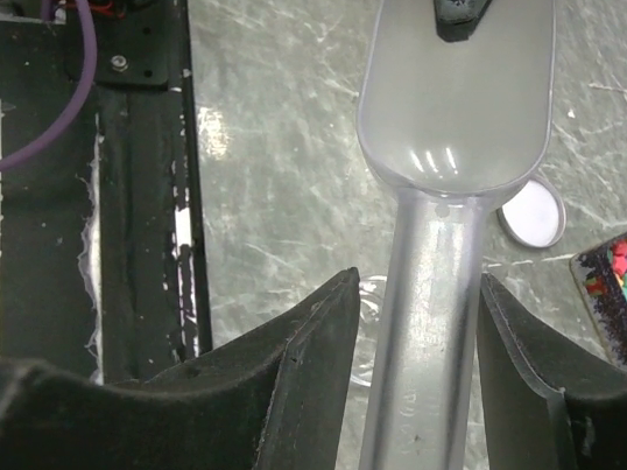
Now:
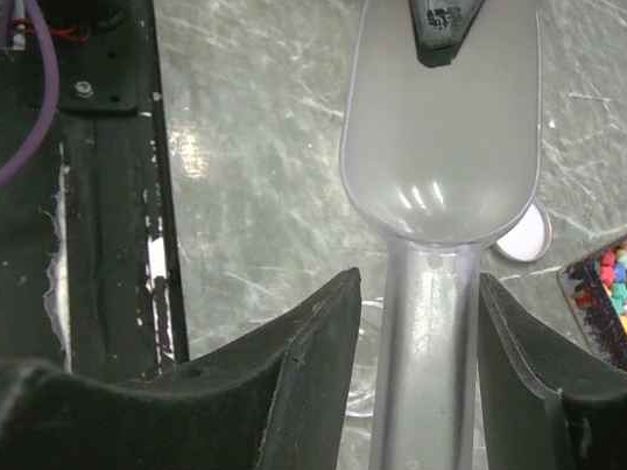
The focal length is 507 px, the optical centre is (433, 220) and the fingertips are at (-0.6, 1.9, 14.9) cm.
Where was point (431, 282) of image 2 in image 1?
[438, 231]
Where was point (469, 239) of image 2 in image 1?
[477, 191]
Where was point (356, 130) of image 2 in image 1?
[373, 95]
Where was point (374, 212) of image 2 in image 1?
[387, 165]
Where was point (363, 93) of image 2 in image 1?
[382, 65]
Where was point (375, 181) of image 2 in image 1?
[390, 141]
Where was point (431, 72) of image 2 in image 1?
[449, 47]
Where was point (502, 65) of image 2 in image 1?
[519, 43]
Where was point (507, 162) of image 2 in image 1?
[518, 130]
